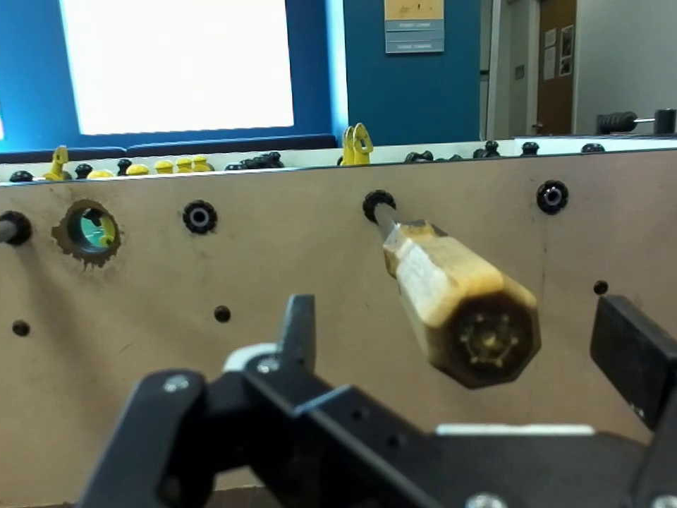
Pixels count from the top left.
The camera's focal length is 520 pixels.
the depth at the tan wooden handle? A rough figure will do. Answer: 142 mm
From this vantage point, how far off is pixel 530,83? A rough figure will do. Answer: 3255 mm
